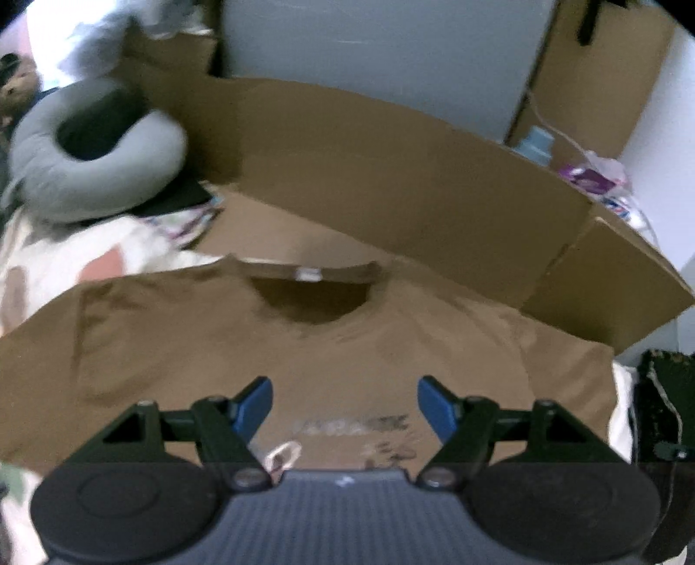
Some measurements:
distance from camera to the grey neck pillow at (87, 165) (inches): 10.8
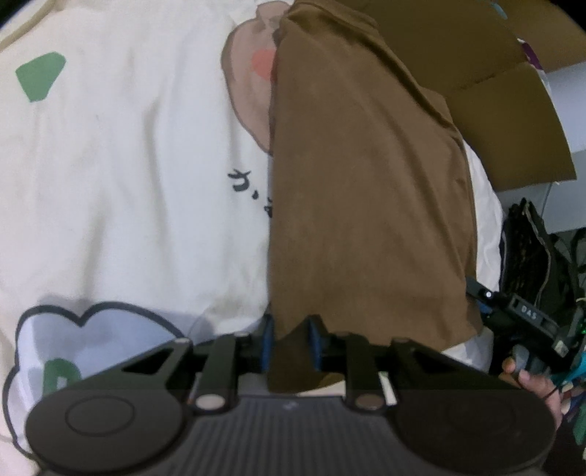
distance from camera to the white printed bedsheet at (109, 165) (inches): 5.0
